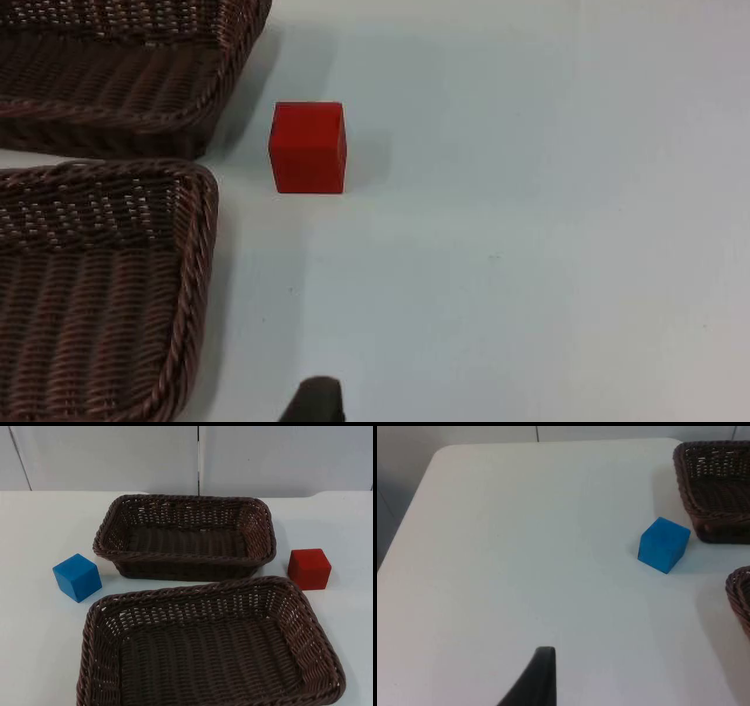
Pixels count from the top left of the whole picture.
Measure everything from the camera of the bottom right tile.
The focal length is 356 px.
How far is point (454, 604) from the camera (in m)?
0.492
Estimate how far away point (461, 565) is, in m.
0.538
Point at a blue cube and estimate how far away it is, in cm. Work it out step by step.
Position in the image: (662, 544)
Edges: (651, 567), (673, 522)
Apparent size = sqrt((673 - 651)**2 + (567 - 522)**2) = 50 px
Actual size ~ 6.9 cm
Depth = focal length * actual size / apparent size = 356 * 6.9 / 50 = 49.1 cm
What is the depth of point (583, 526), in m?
0.581
